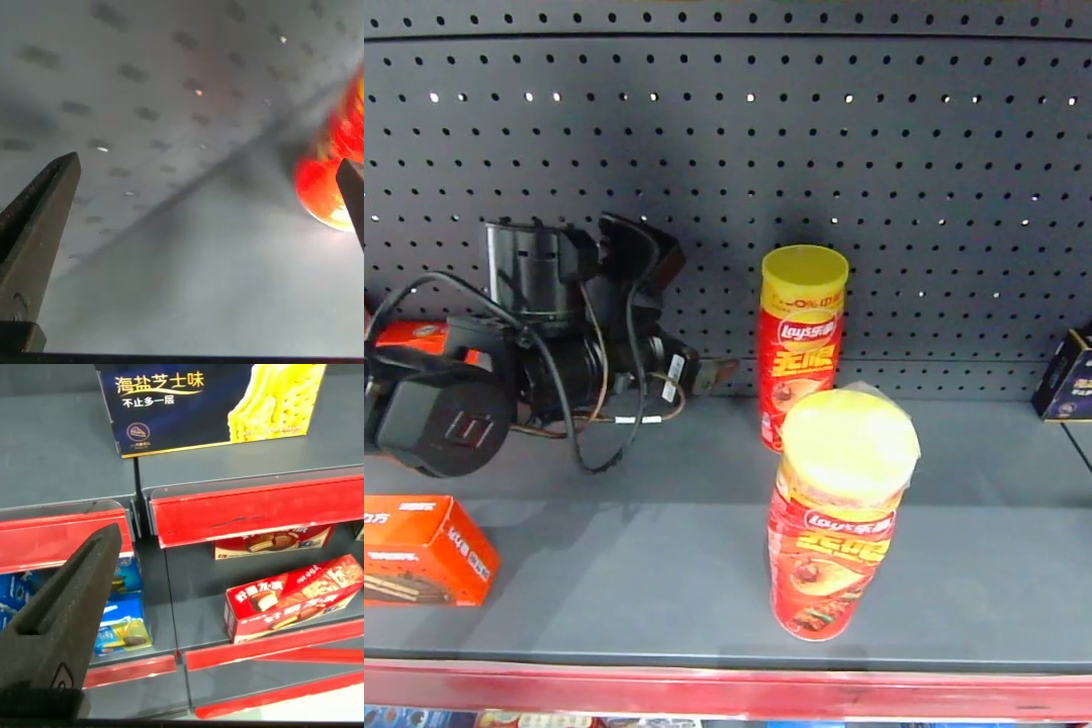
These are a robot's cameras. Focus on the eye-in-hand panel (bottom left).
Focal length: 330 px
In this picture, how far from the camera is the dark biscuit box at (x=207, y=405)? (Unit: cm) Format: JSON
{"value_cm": 23.1}
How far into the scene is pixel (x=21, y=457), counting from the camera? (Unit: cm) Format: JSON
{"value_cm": 30.3}
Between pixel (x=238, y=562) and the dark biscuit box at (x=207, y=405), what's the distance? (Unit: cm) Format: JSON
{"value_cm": 43.9}
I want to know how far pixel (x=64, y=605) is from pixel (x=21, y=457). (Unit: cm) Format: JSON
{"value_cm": 25.9}
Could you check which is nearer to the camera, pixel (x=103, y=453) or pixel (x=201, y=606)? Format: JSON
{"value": "pixel (x=103, y=453)"}
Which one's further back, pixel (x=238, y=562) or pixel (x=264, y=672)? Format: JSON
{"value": "pixel (x=264, y=672)"}
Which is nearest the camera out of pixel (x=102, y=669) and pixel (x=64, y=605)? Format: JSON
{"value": "pixel (x=64, y=605)"}
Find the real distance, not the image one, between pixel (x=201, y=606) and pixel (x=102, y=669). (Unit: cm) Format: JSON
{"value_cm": 19.3}
